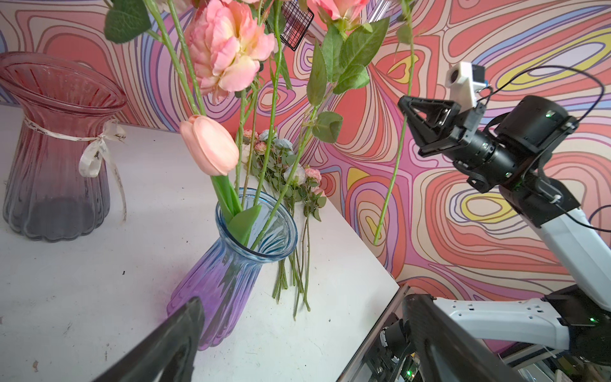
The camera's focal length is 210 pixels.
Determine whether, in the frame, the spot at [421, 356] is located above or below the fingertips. below
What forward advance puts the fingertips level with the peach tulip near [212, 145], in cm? roughly 9.5 cm
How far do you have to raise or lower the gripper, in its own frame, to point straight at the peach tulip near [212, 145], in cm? 4.2 cm up
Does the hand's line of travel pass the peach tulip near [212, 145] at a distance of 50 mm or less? no
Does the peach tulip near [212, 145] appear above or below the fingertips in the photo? above
